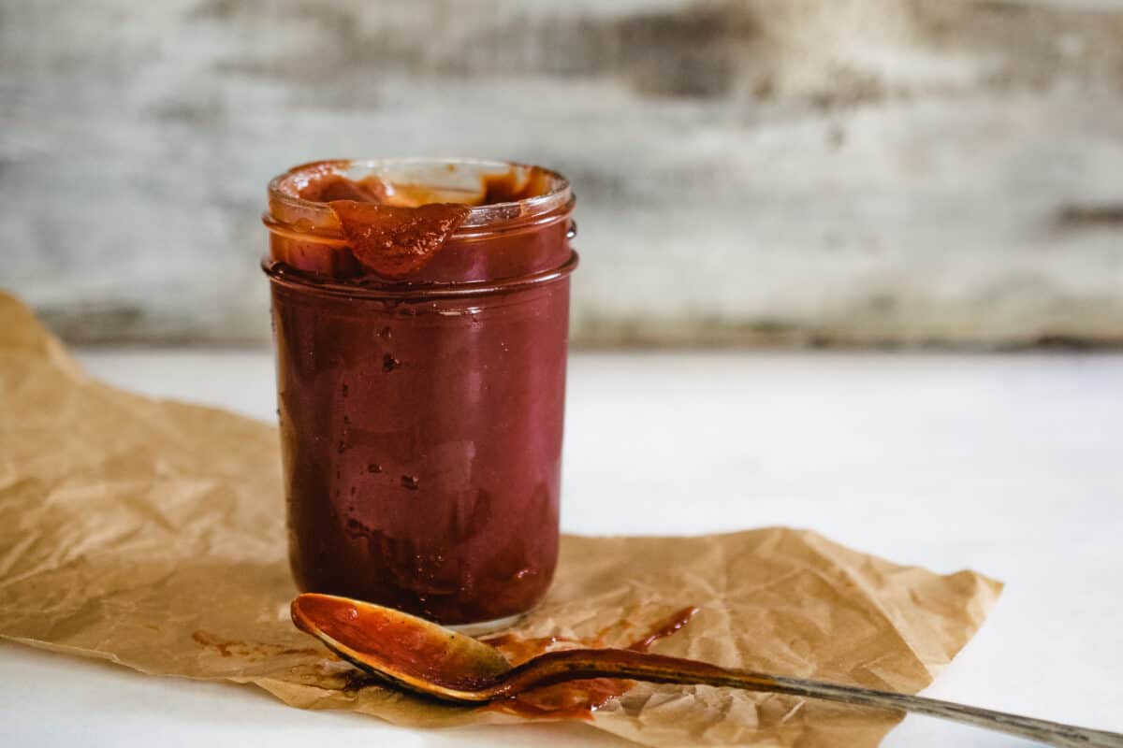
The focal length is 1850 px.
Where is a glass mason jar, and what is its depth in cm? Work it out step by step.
Pixel: (425, 398)
Opposite edges: (415, 159), (431, 617)
Apparent size = √((431 - 415)² + (617 - 159)²) = 458 px
Physical size ≈ 10.3 cm
Depth = focal length × physical size / apparent size = 1850 × 10.3 / 458 = 41.6 cm
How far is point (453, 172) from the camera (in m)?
0.452
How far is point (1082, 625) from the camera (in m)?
0.436
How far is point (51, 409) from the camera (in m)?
0.552
